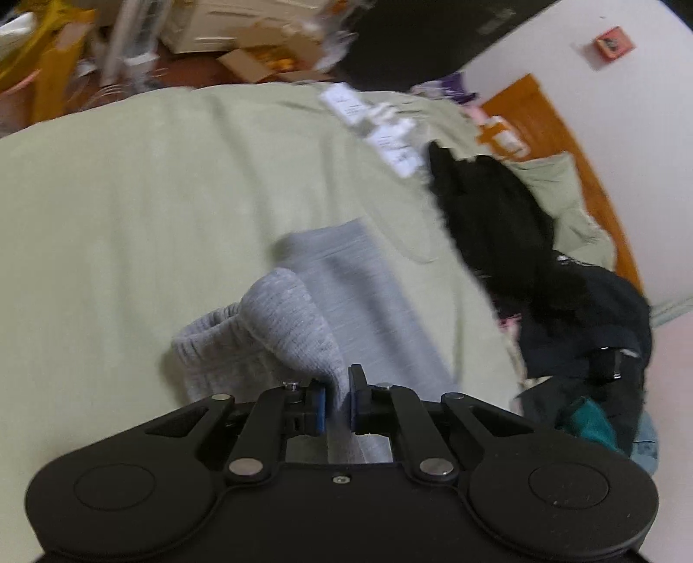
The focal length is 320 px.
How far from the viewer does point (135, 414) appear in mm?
201

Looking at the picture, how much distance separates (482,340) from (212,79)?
1.344 meters

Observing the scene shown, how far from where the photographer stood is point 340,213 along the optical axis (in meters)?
0.427

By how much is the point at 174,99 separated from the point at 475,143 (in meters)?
1.103

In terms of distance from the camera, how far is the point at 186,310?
0.846 feet

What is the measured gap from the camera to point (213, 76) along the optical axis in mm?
1032

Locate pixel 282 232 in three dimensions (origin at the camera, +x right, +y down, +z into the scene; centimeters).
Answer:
(-6.6, -7.8, 35.5)

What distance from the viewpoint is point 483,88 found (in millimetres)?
1327

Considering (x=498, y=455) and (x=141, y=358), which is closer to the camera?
(x=498, y=455)

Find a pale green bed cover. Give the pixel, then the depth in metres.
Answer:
[130, 195], 0.248 metres

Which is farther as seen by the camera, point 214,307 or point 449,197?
point 449,197

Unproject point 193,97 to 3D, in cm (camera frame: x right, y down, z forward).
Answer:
(-19.4, -27.0, 33.2)

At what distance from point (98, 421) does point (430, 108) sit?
1118mm

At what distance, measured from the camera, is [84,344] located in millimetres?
189

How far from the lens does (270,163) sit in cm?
38.0

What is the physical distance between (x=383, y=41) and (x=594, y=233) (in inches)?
60.85

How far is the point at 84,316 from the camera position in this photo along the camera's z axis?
19.4 centimetres

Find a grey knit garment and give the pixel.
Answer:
[303,321]
